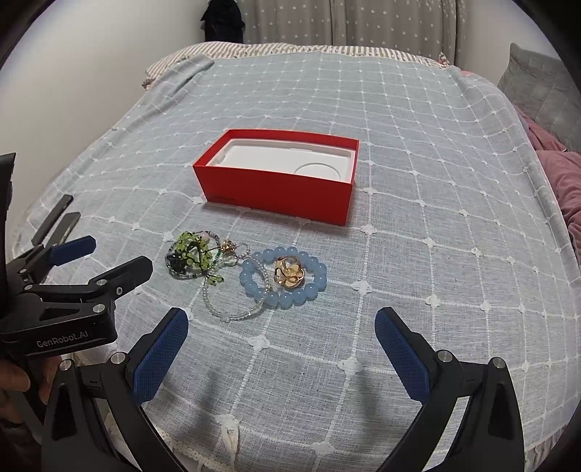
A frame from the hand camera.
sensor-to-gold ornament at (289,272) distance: 7.7 inches
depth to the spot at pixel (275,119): 16.6 inches
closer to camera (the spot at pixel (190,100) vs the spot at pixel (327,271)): the spot at pixel (327,271)
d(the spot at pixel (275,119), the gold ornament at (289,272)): 14.6 inches
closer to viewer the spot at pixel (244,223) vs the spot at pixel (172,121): the spot at pixel (244,223)
